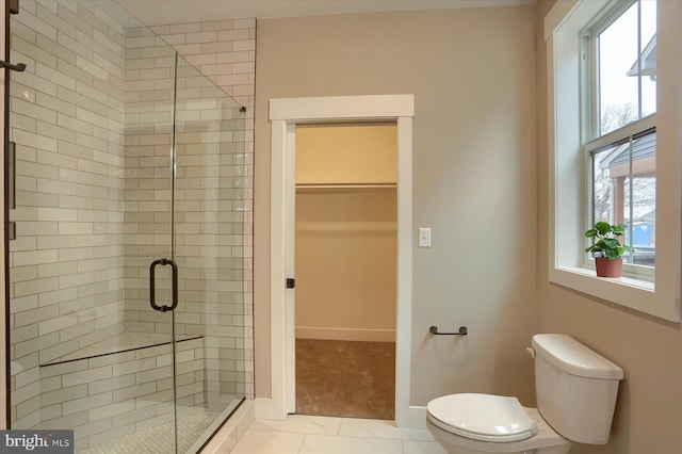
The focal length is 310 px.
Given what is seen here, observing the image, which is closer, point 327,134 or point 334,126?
point 334,126

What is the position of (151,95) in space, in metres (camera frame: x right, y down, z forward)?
(-1.23, -0.86, 2.04)

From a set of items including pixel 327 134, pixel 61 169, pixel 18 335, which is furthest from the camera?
pixel 327 134

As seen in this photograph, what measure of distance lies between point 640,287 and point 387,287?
233 cm

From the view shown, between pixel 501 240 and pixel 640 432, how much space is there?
102 centimetres

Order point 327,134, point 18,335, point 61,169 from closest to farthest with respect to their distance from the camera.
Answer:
point 18,335, point 61,169, point 327,134

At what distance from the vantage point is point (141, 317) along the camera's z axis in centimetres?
206

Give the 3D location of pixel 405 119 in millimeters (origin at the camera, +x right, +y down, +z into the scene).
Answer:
(394, -654, 1909)

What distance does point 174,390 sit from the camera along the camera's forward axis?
1.83 metres

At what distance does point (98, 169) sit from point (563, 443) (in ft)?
9.33

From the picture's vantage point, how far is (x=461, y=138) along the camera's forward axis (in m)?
1.90

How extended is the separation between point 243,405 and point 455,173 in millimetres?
1963

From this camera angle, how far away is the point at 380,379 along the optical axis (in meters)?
2.54

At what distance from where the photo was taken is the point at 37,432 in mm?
1263

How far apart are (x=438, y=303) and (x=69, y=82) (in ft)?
8.31

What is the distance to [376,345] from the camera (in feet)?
10.8

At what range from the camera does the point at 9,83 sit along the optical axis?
1.01 meters

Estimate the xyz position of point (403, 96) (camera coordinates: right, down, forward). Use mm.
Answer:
(381, -798, 1911)

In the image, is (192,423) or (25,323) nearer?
(25,323)

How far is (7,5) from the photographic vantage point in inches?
38.8

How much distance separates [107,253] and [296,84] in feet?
5.45

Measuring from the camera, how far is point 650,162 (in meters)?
1.20

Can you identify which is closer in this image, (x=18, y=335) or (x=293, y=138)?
(x=18, y=335)
